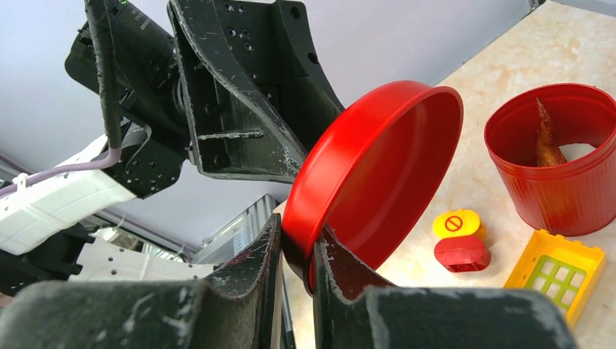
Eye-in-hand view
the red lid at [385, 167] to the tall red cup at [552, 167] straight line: 7.6 inches
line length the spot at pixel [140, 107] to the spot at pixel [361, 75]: 19.9 inches
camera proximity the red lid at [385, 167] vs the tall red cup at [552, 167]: The red lid
